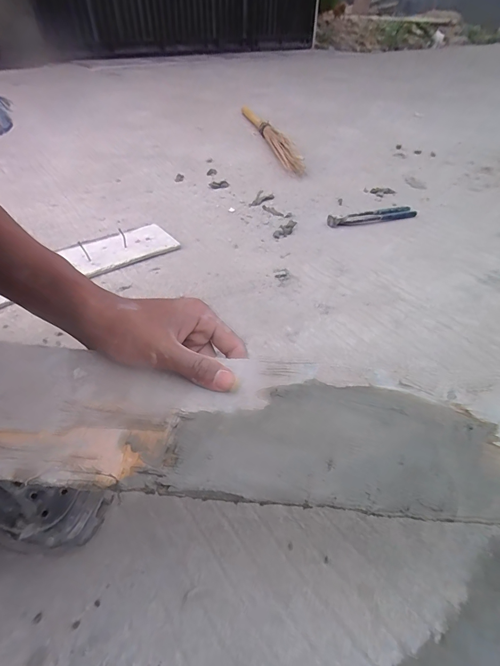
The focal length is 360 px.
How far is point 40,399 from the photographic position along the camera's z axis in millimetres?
263

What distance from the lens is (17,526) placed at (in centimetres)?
30.2

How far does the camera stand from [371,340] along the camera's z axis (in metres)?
0.548

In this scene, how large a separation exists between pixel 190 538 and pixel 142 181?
95.3 cm

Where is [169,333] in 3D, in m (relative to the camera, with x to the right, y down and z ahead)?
(-0.062, 0.001, 0.273)

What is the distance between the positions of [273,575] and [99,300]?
275mm

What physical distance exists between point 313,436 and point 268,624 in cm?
15.9

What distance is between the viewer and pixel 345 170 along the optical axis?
43.65 inches

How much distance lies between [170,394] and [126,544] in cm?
16.2

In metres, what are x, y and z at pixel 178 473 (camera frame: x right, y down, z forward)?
(-0.048, 0.095, 0.242)

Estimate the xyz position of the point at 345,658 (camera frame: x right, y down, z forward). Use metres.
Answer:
(0.072, 0.246, 0.270)

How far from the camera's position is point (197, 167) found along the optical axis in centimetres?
107.6

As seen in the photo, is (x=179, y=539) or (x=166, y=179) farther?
(x=166, y=179)

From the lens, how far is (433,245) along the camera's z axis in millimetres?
761

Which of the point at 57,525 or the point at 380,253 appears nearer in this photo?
the point at 57,525

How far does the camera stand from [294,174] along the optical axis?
104.7cm

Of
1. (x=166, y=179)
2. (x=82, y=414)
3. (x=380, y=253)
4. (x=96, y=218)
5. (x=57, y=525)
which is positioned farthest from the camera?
(x=166, y=179)

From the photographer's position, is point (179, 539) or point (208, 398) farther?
point (179, 539)

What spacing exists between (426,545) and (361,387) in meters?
0.167

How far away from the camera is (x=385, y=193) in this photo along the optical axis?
96.7 cm

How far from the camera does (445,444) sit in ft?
0.894

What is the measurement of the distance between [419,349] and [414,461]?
31.1 cm

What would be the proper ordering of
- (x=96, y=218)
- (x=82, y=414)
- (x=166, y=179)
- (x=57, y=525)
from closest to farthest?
(x=82, y=414)
(x=57, y=525)
(x=96, y=218)
(x=166, y=179)
